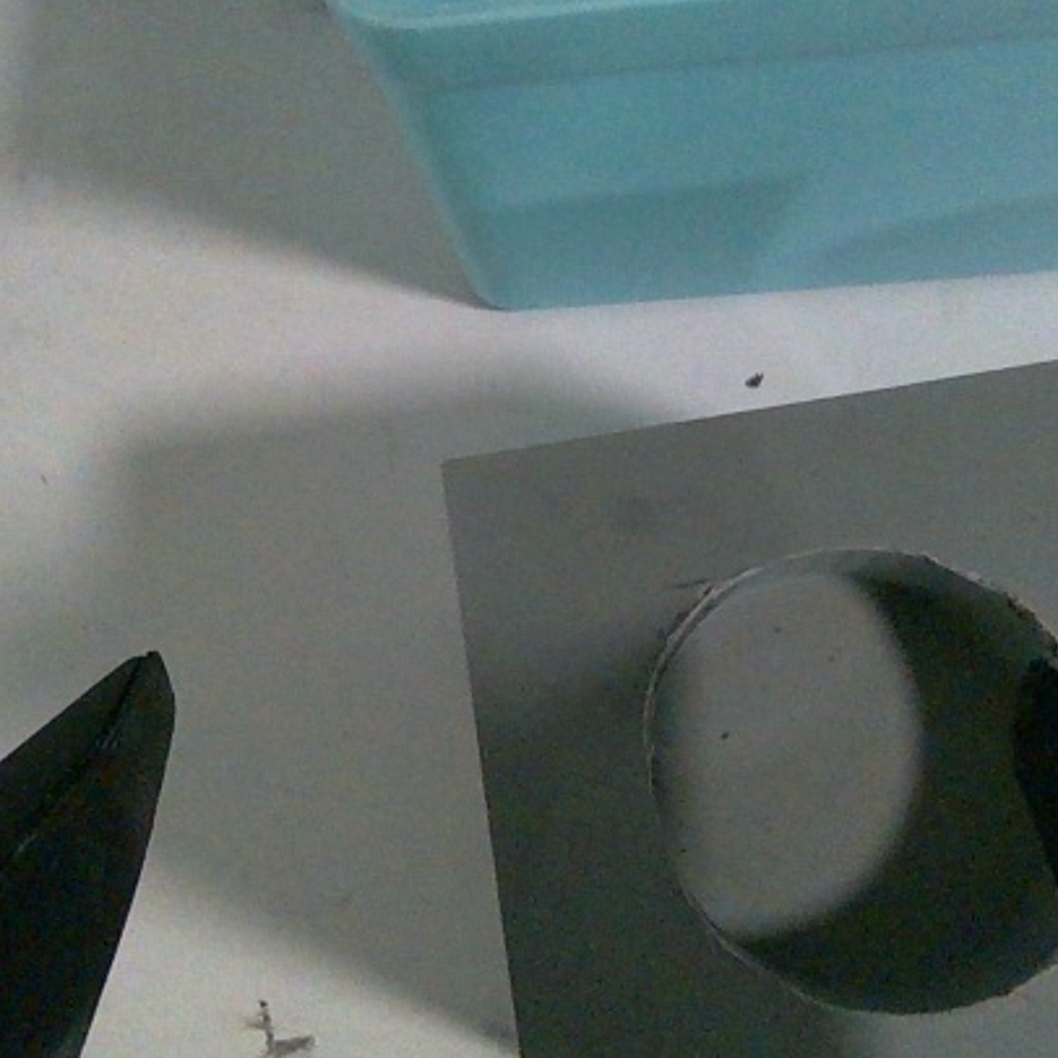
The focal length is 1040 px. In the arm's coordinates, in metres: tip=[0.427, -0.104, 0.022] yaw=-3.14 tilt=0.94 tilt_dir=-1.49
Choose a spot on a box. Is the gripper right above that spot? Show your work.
Box: pixel (775, 48)
Going straight down, the gripper lands at: (566, 703)
Gap right in the picture ≈ 0.029 m
Gap up in the picture ≈ 0.081 m
Picture right, in the arm's axes = (cos(yaw), sin(yaw)) = (cos(-3.14), sin(-3.14)) = (-1.000, -0.002)
Picture up, in the arm's axes = (-sin(yaw), cos(yaw)) = (0.002, -1.000)
Move = gap right · picture right + gap up · picture up = 0.029 · (-1.000, -0.002) + 0.081 · (0.002, -1.000) = (-0.029, -0.081) m
Target = tip + move = (0.427, -0.104) + (-0.029, -0.081) = (0.398, -0.185) m
Length of the move = √((-0.029)² + (-0.081)²) = 0.086 m
Lined up (within 0.02 m)? 0.086 ≥ 0.02, so no
